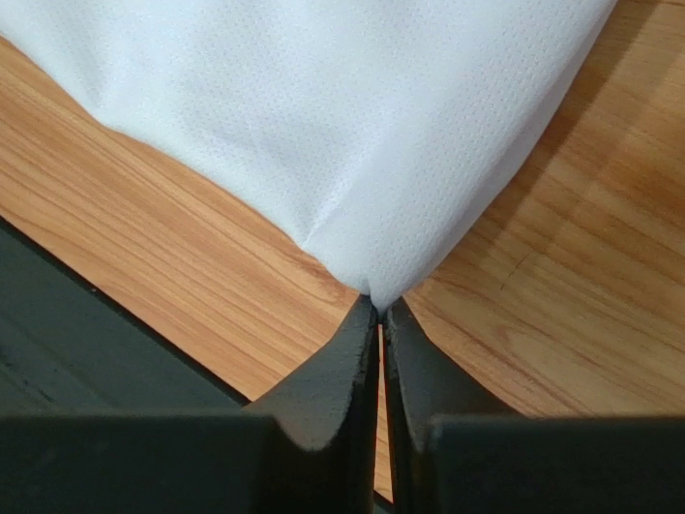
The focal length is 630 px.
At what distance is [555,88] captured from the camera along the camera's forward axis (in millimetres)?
120

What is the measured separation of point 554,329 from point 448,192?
0.043 m

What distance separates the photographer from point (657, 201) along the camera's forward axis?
0.405 feet

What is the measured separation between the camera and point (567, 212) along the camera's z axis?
0.438ft

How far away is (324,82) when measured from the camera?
5.75 inches

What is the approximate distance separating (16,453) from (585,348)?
0.132 meters

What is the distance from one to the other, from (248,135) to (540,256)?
0.257 feet

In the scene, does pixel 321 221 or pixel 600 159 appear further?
pixel 321 221

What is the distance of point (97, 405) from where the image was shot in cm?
24.8

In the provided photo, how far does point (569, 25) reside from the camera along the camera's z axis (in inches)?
4.43

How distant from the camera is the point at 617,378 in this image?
143 mm

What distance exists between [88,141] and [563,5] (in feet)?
0.488

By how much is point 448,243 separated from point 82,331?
15.4 cm

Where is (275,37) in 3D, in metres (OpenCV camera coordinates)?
(-0.016, -0.052, 0.148)

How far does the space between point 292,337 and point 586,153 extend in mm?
100

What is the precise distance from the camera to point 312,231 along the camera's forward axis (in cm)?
15.9

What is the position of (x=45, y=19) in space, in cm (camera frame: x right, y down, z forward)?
(-8.3, -6.7, 17.8)

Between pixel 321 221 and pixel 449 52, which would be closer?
pixel 449 52

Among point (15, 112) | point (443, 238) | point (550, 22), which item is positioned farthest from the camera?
point (15, 112)

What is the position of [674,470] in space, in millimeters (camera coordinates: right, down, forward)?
(17, 11, 31)

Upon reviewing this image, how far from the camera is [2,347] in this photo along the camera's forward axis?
26.4cm

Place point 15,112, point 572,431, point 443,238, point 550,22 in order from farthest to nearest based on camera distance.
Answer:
point 15,112
point 443,238
point 550,22
point 572,431

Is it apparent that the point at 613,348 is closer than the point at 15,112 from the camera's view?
Yes
